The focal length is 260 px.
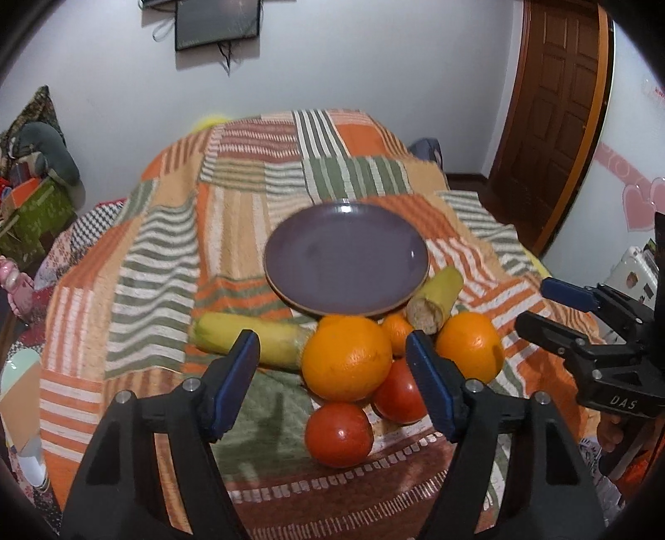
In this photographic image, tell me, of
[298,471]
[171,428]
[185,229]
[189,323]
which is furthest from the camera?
[185,229]

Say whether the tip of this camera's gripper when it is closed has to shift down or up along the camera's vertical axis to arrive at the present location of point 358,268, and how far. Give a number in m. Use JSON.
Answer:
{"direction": "up", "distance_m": 0.035}

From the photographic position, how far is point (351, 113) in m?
0.668

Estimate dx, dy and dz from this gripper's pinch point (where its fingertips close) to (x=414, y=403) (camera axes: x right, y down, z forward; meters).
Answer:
(0.055, 0.058, 0.020)

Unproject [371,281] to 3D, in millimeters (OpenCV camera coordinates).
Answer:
(41, 14, 278)

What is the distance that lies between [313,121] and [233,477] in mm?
711

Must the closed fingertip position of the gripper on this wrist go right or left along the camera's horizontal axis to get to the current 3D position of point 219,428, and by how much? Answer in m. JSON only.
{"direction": "left", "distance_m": 0.033}

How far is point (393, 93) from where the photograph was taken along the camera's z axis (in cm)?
123.2

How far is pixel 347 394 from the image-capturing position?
0.149 m

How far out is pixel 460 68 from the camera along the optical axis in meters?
1.173

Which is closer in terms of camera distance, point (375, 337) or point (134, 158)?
point (375, 337)

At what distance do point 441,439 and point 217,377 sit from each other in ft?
0.529

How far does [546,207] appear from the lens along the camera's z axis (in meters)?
1.399

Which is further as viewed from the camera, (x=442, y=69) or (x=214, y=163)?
(x=442, y=69)

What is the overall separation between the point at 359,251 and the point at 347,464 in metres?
0.239

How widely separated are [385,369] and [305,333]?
0.236 ft

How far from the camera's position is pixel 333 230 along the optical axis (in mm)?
335

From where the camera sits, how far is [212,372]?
7.8 cm

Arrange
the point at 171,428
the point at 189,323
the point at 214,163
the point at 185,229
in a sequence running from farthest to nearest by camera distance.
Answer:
the point at 214,163 → the point at 185,229 → the point at 189,323 → the point at 171,428

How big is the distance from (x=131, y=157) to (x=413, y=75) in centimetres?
167.1

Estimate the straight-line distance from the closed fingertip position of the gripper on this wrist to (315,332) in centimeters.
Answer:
4.9

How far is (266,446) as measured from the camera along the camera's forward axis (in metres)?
0.145

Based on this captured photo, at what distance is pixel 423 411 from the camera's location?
0.153m

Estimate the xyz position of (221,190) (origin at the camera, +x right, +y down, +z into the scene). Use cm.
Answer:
(-18.1, -12.5, 37.2)

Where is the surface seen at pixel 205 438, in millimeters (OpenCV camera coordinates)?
(-34, 46, 51)

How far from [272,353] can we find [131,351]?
15.7 centimetres

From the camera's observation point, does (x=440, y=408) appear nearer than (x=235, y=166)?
Yes
